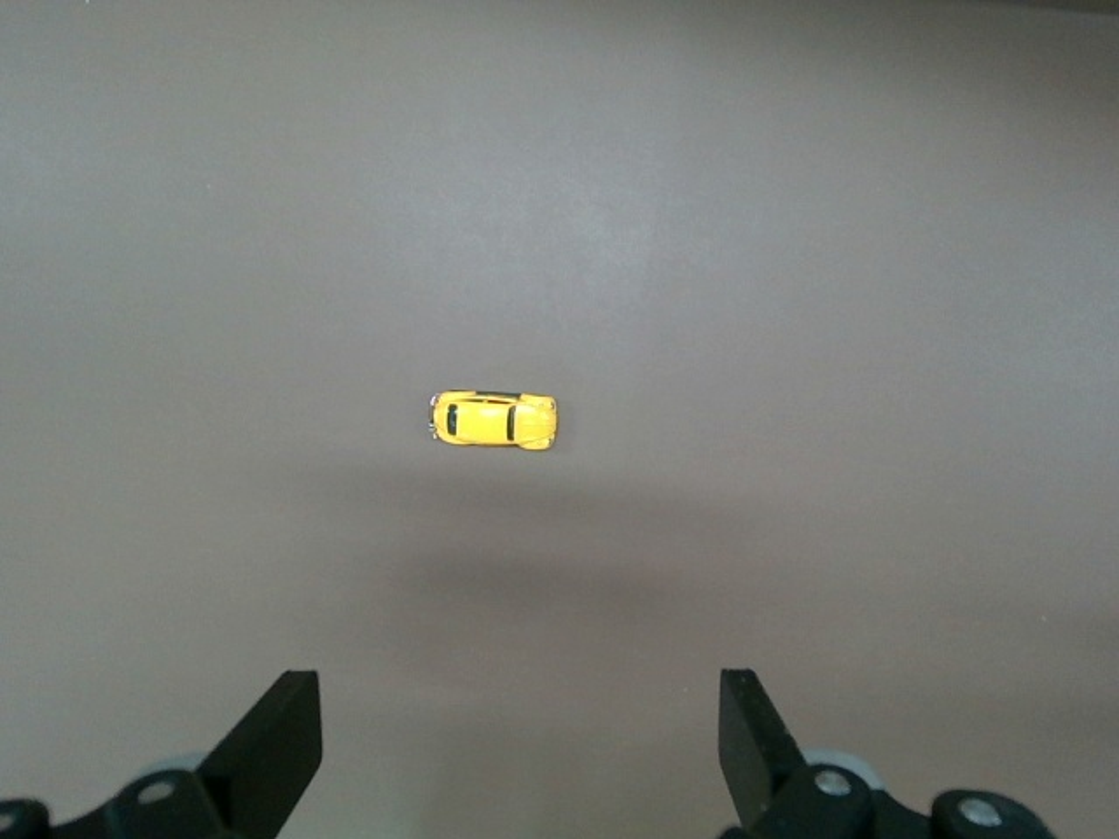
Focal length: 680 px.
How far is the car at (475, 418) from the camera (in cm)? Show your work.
Real span ≈ 10.7 cm
Edges: (430, 416), (556, 423)
Span in pixels = √((556 - 430)² + (423 - 416)²) = 126 px
Depth = focal length × real span / span in pixels = 680 × 10.7 / 126 = 57.7 cm
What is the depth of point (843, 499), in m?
0.610
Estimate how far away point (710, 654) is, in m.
0.629
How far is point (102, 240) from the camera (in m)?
0.578
